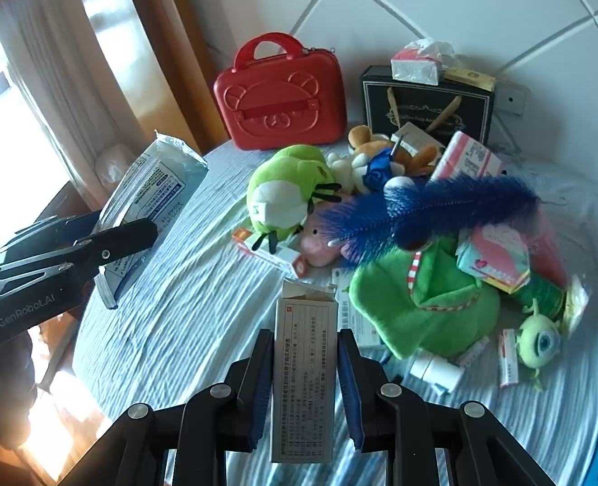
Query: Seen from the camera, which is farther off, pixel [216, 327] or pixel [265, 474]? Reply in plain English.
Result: It would be pixel [216, 327].
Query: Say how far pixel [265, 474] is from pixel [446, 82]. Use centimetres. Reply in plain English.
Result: Somewhere around 65.3 cm.
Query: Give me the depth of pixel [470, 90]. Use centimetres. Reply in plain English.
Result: It's roughly 37.5 cm from the lens.
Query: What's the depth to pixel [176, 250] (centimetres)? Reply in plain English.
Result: Maybe 49.9 cm.
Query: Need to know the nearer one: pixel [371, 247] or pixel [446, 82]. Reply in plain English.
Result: Pixel [371, 247] sits closer.
